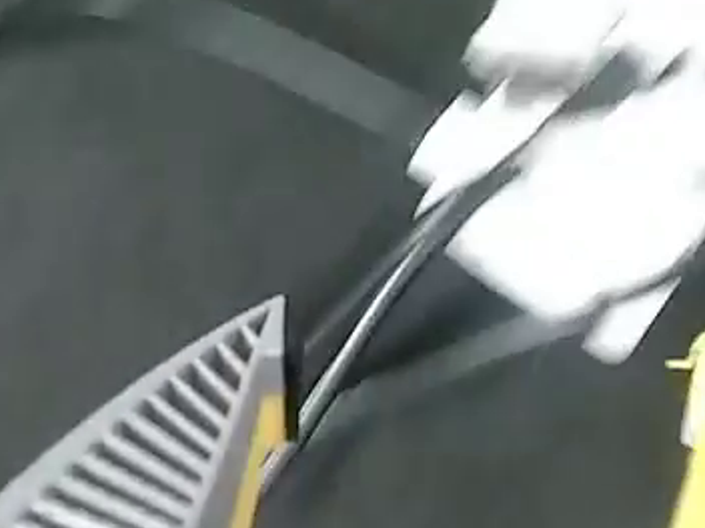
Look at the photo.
### If you stretched a string from pixel (121, 383) straight to pixel (25, 509), how long would it be (centimeters)? Round it.
The distance from pixel (121, 383) to pixel (25, 509) is 13 centimetres.

### If I drew a straight line from pixel (109, 277) to pixel (461, 77), how long would it be (centimeters)? Round it.
Pixel (109, 277) and pixel (461, 77) are 9 centimetres apart.

### Depth of pixel (25, 509) from the viewer (centimeters)? Round it.
The camera is separated from pixel (25, 509) by 9 centimetres.

### Is pixel (631, 9) out past 10 centimetres from the camera?
yes

### Report the depth value at pixel (109, 277). [centimeters] Round it.
From where the picture was taken, pixel (109, 277) is about 21 centimetres away.

